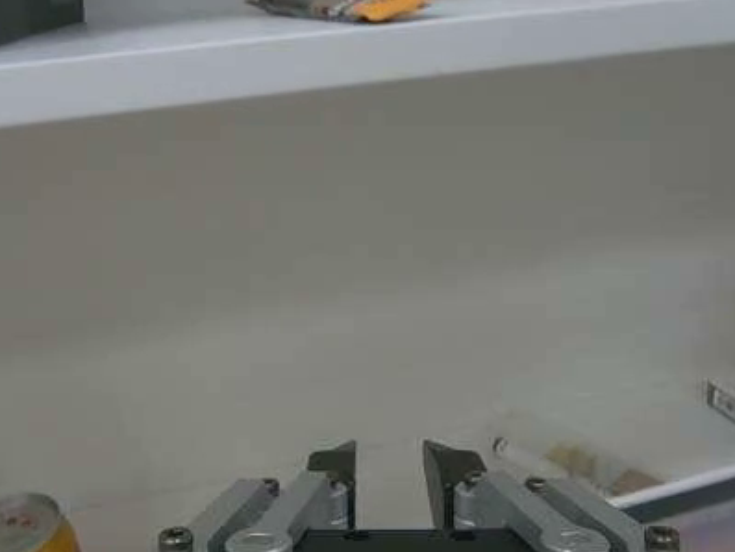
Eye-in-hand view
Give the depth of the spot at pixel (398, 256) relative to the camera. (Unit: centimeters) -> 53.8 centimeters.
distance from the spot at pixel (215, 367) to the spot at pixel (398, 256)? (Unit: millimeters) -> Roughly 157 millimeters.
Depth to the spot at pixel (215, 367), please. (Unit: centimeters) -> It's about 53.2 centimeters away.
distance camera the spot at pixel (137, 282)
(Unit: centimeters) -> 49.4 centimeters from the camera.
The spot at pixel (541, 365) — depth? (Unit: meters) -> It's about 0.609 meters away.
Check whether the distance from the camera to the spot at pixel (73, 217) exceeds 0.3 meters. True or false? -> True.
